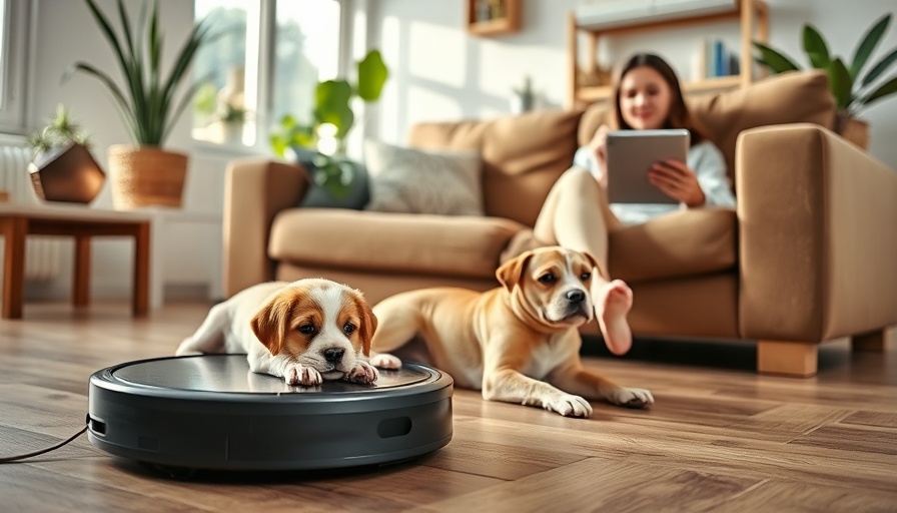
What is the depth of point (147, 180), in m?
3.877
